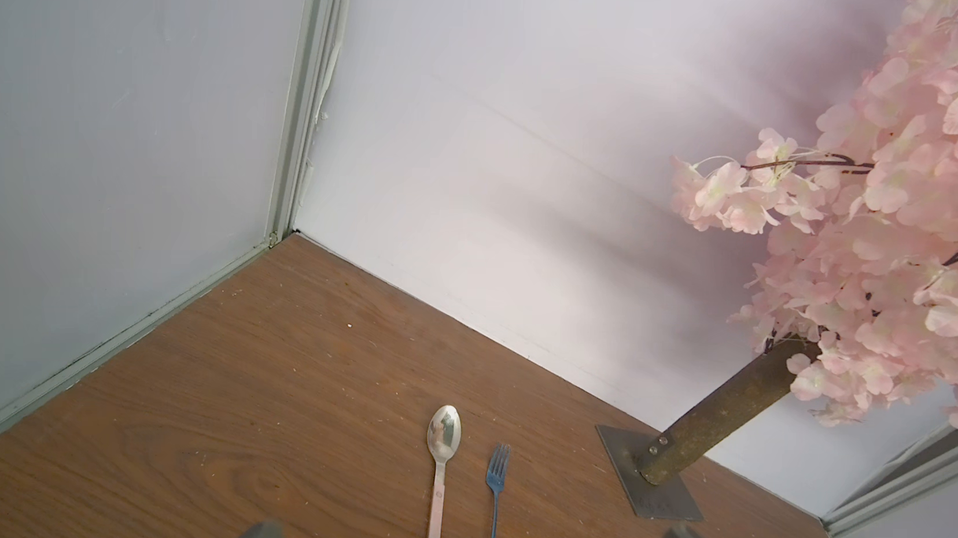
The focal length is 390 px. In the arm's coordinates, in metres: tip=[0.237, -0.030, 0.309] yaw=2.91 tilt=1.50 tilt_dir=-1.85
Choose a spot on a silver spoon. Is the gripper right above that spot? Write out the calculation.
Silver spoon: pixel (446, 430)
Where the gripper would land: below the picture
Error right in the picture: about 0.111 m
Error up in the picture: about 0.280 m
Picture right, in the arm's axes = (cos(yaw), sin(yaw)) = (cos(2.91), sin(2.91)) = (-0.973, 0.230)
Picture up, in the arm's axes = (-sin(yaw), cos(yaw)) = (-0.230, -0.973)
Move = error right * picture right + error up * picture up = 0.111 * (-0.973, 0.230) + 0.280 * (-0.230, -0.973) = (-0.172, -0.247) m
Goal = tip + move = (0.237, -0.030) + (-0.172, -0.247) = (0.065, -0.277) m
Distance to move = sqrt((-0.172)^2 + (-0.247)^2) = 0.301 m
Lined up (within 0.02 m)? 0.301 >= 0.02, so no
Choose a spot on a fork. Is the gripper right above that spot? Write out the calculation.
Fork: pixel (500, 459)
Where the gripper would land: below the picture
Error right in the picture: about 0.197 m
Error up in the picture: about 0.284 m
Picture right, in the arm's axes = (cos(yaw), sin(yaw)) = (cos(2.91), sin(2.91)) = (-0.973, 0.230)
Picture up, in the arm's axes = (-sin(yaw), cos(yaw)) = (-0.230, -0.973)
Move = error right * picture right + error up * picture up = 0.197 * (-0.973, 0.230) + 0.284 * (-0.230, -0.973) = (-0.257, -0.231) m
Goal = tip + move = (0.237, -0.030) + (-0.257, -0.231) = (-0.020, -0.261) m
Distance to move = sqrt((-0.257)^2 + (-0.231)^2) = 0.346 m
Lined up (within 0.02 m)? 0.346 >= 0.02, so no
